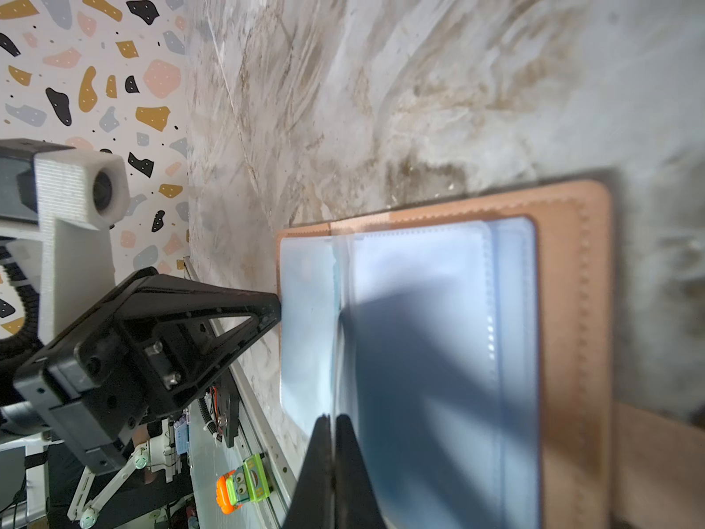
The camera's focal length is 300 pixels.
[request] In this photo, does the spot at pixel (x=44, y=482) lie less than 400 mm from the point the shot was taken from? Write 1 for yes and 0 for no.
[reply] 0
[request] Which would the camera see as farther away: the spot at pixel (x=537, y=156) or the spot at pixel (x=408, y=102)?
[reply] The spot at pixel (x=408, y=102).
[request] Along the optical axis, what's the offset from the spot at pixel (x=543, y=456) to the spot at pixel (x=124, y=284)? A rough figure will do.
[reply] Approximately 108 mm.
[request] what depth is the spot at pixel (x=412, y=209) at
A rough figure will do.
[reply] Approximately 101 mm.
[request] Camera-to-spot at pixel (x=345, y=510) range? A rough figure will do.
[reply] Approximately 61 mm.
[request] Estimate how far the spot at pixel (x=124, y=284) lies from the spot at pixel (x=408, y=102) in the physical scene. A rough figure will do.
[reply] Approximately 190 mm.
